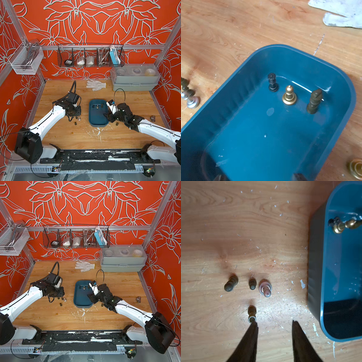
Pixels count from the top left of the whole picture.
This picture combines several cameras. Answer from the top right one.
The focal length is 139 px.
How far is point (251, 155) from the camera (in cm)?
22.4
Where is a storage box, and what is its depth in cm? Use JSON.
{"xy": [258, 131], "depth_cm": 23.9}
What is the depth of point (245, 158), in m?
0.223
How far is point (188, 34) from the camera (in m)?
0.415
